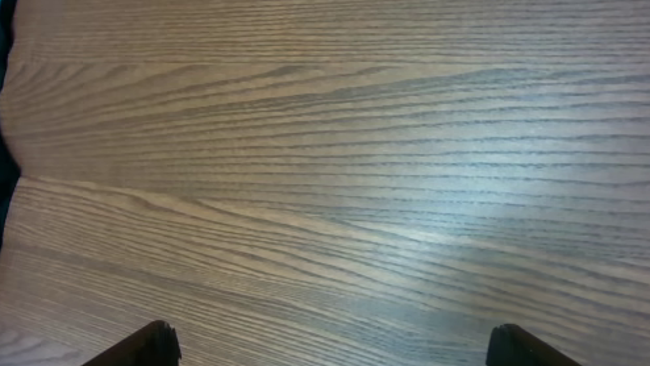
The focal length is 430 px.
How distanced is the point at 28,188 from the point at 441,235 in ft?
1.408

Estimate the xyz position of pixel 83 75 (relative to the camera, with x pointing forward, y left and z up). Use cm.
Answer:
(43.8, 24.6, 10.9)

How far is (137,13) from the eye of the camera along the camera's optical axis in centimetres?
41.9

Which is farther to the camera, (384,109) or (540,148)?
(384,109)

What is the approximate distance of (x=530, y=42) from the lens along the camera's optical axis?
28.9 centimetres

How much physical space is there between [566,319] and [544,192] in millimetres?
82

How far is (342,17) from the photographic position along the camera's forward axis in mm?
340

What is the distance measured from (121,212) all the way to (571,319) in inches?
15.08

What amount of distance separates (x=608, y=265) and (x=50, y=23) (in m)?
0.560

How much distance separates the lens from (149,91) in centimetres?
40.6

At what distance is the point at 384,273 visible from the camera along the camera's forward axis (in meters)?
0.313

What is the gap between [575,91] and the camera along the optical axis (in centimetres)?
27.7

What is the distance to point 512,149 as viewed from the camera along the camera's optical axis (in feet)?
0.946

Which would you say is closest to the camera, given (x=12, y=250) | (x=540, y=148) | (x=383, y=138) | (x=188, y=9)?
(x=540, y=148)

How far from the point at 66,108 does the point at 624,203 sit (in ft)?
1.636

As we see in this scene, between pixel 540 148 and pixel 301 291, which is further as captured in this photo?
pixel 301 291

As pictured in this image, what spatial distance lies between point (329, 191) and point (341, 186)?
0.011 m

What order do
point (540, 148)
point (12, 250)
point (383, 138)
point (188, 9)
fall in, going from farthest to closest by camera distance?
point (12, 250) → point (188, 9) → point (383, 138) → point (540, 148)

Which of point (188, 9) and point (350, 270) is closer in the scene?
point (350, 270)

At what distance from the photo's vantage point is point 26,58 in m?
0.472

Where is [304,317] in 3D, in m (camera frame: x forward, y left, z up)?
(0.333, 0.016, -0.106)

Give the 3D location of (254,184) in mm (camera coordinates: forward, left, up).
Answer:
(358, 58, -2)

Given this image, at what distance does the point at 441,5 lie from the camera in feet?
1.026
